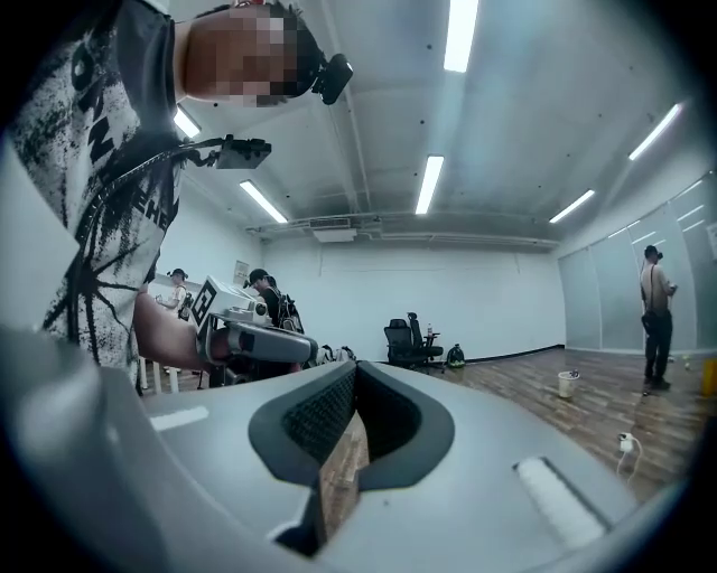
Which one is closer up, the spot at [492, 256] or the spot at [347, 185]?
spot at [347, 185]
Compared to the spot at [317, 175], how much farther from the lens is the spot at [385, 228] in meters? A rough figure will do. Digits only.
1.0
Would you say the spot at [279, 205] lies more than 5m from where the camera is? Write 1 for yes and 0 for no.
0
